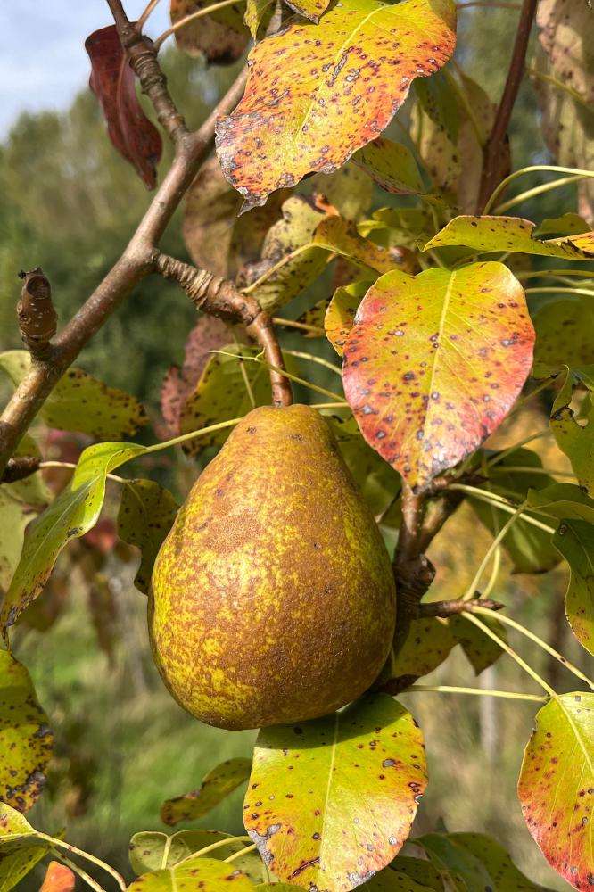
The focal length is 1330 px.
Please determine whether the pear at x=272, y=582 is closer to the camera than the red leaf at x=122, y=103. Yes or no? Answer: yes
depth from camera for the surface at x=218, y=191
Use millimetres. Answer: 563 mm
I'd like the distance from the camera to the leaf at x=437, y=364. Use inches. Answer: 14.3 in
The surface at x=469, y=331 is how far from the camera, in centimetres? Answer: 37.1 cm
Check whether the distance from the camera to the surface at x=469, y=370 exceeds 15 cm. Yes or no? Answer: yes
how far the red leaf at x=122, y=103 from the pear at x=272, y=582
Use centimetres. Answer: 23.1 cm
